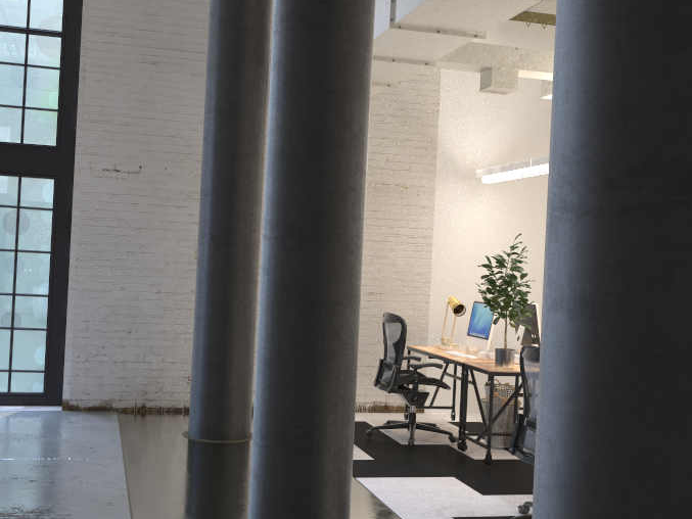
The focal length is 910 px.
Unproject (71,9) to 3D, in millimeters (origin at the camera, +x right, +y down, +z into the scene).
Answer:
(-2664, -2421, 8698)

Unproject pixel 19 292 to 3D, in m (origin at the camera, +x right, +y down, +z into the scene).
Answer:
(-3.14, 0.32, 8.65)

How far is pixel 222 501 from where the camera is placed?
5615mm

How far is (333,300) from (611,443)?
9.78ft

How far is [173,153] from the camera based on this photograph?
28.6 ft

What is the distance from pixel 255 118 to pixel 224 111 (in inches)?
10.3

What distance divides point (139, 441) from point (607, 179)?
20.5 feet

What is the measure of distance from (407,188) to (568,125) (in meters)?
7.70

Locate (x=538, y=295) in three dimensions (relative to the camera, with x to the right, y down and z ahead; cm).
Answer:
(205, 39, 976)

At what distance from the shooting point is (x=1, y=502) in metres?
5.31

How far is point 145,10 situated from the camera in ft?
28.3

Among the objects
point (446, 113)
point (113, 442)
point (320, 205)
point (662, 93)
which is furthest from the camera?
point (446, 113)

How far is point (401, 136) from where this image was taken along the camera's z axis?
934 centimetres

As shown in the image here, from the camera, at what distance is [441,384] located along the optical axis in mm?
7764

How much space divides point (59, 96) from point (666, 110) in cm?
799

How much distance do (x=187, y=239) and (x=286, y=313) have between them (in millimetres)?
4480

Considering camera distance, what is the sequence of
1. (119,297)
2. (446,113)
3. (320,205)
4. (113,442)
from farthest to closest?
(446,113) → (119,297) → (113,442) → (320,205)

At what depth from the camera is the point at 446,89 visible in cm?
947

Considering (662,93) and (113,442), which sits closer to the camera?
(662,93)

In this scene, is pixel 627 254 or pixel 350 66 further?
pixel 350 66

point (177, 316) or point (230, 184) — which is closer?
point (230, 184)

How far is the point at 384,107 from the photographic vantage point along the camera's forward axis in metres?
9.28

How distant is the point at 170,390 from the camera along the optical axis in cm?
873
